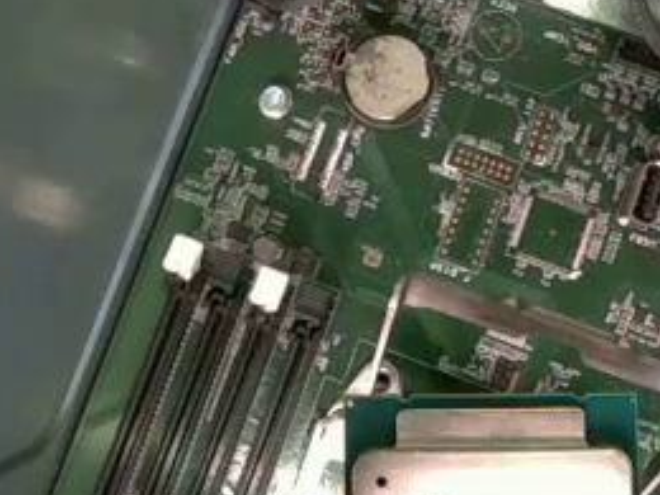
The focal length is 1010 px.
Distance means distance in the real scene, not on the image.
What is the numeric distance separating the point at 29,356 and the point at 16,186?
0.172 ft

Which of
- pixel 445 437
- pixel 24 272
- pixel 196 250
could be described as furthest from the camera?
pixel 196 250

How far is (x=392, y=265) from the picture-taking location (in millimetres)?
238

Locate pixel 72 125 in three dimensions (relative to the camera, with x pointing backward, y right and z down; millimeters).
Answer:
(-176, -44, -21)

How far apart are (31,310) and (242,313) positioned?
5.6cm

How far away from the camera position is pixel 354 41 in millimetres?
238

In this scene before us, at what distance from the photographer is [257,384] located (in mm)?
240

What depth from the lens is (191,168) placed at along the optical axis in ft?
0.800

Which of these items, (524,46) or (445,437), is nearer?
(445,437)

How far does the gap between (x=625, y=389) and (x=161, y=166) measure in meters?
0.118

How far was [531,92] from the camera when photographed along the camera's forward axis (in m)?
0.233

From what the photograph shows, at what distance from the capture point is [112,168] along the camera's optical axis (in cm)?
20.7

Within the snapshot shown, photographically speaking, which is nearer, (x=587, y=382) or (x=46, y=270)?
(x=46, y=270)

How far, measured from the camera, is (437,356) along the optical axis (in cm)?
23.7

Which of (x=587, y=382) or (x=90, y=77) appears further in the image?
(x=587, y=382)

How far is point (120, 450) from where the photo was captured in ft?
0.800

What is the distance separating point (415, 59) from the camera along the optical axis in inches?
9.11

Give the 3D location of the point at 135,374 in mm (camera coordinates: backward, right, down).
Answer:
(-245, -45, 29)

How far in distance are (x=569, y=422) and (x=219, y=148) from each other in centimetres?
11.8

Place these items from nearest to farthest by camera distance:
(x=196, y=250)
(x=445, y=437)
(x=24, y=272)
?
1. (x=445, y=437)
2. (x=24, y=272)
3. (x=196, y=250)

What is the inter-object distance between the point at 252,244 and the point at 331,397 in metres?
0.040

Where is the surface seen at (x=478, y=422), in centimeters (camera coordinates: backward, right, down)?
(-16.3, 2.4, 2.7)

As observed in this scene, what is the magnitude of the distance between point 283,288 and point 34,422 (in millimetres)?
60
